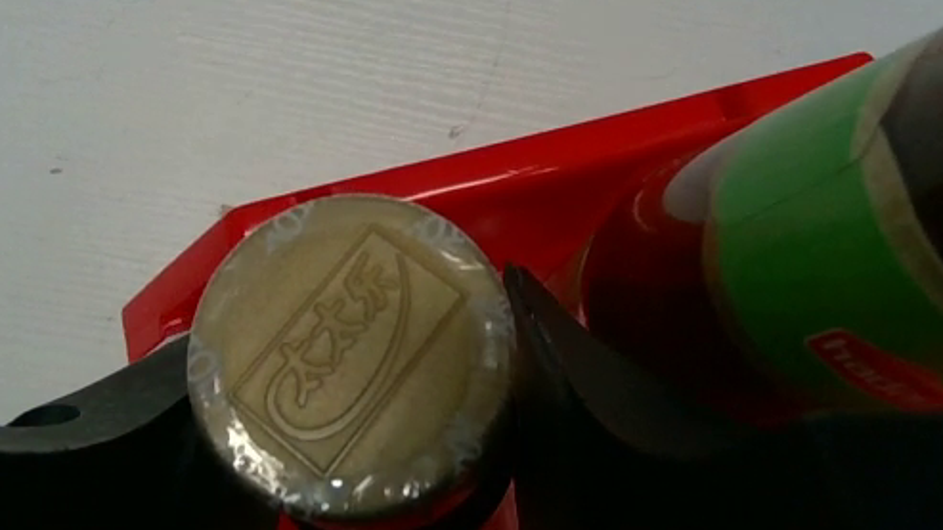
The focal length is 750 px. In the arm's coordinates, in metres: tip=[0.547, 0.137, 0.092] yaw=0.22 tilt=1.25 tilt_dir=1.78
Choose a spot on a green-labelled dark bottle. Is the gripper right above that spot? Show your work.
Green-labelled dark bottle: pixel (857, 247)
Going straight down, the gripper lands at: (409, 346)
Offset right in the picture ≈ 0.050 m
Offset up in the picture ≈ -0.013 m, ignoring height (the point only appears above the landing spot because of the viewpoint)
Picture right, in the arm's axes = (cos(yaw), sin(yaw)) = (cos(0.22), sin(0.22)) = (0.976, 0.218)
Picture up, in the arm's axes = (-sin(yaw), cos(yaw)) = (-0.218, 0.976)
Move = offset right * picture right + offset up * picture up = 0.050 * (0.976, 0.218) + (-0.013) * (-0.218, 0.976) = (0.052, -0.002) m
New position = tip + move = (0.547, 0.137) + (0.052, -0.002) = (0.599, 0.135) m
Distance to move = sqrt(0.052^2 + (-0.002)^2) = 0.052 m
Lined up (within 0.02 m)? 0.052 >= 0.02, so no
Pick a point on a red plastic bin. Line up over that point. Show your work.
Red plastic bin: pixel (456, 190)
Going straight down, the gripper lands at: (409, 346)
Offset right in the picture ≈ 0.010 m
Offset up in the picture ≈ 0.018 m
Picture right, in the arm's axes = (cos(yaw), sin(yaw)) = (cos(0.22), sin(0.22)) = (0.976, 0.218)
Picture up, in the arm's axes = (-sin(yaw), cos(yaw)) = (-0.218, 0.976)
Move = offset right * picture right + offset up * picture up = 0.010 * (0.976, 0.218) + 0.018 * (-0.218, 0.976) = (0.006, 0.020) m
New position = tip + move = (0.547, 0.137) + (0.006, 0.020) = (0.553, 0.157) m
Distance to move = sqrt(0.006^2 + 0.020^2) = 0.021 m
Lined up before the move (within 0.02 m)? 0.021 >= 0.02, so no
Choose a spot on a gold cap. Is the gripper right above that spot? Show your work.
Gold cap: pixel (337, 372)
Going straight down, the gripper lands at: (409, 346)
Offset right in the picture ≈ -0.005 m
Offset up in the picture ≈ -0.027 m
Picture right, in the arm's axes = (cos(yaw), sin(yaw)) = (cos(0.22), sin(0.22)) = (0.976, 0.218)
Picture up, in the arm's axes = (-sin(yaw), cos(yaw)) = (-0.218, 0.976)
Move = offset right * picture right + offset up * picture up = -0.005 * (0.976, 0.218) + (-0.027) * (-0.218, 0.976) = (0.001, -0.027) m
New position = tip + move = (0.547, 0.137) + (0.001, -0.027) = (0.548, 0.110) m
Distance to move = sqrt(0.001^2 + (-0.027)^2) = 0.027 m
Lined up (within 0.02 m)? 0.027 >= 0.02, so no
